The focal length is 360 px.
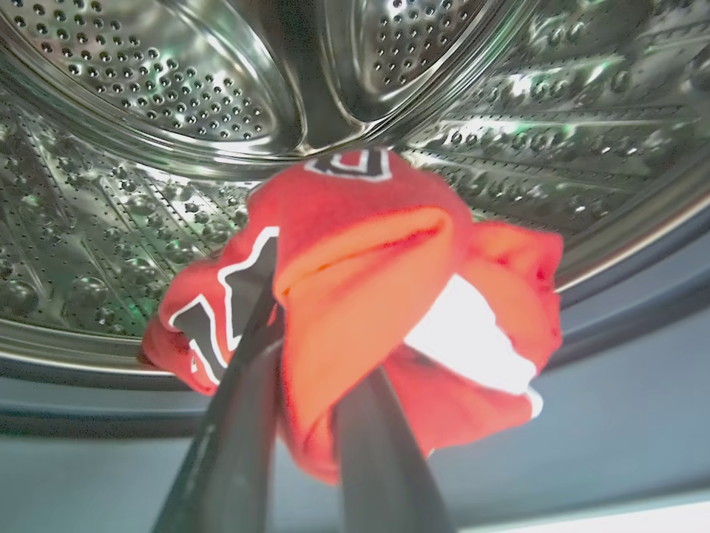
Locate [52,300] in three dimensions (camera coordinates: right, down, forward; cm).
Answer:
(-14.8, 1.7, 16.2)

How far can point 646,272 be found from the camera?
0.574 ft

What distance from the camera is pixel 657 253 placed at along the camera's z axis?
17.4cm

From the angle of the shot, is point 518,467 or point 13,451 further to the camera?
point 518,467

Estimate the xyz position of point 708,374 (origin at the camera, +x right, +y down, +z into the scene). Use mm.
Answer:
(130, 40, 143)

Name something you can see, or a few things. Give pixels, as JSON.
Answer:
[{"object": "clothes", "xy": [362, 245]}, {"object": "perforated steel drum", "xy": [139, 73]}]

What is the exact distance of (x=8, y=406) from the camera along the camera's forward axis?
0.12 metres

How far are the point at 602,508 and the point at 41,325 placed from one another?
255mm

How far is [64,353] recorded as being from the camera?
0.504 ft

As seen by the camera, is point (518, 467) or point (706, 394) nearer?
point (706, 394)

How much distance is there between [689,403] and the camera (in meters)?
0.15

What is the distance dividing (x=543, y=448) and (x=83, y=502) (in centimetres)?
19.6

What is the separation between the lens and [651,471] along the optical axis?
0.15 m

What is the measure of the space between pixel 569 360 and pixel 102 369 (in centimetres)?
22.2

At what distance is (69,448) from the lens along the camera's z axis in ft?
0.45

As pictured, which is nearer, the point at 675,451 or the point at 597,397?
the point at 675,451

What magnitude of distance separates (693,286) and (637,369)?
4.0cm

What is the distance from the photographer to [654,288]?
0.17 m
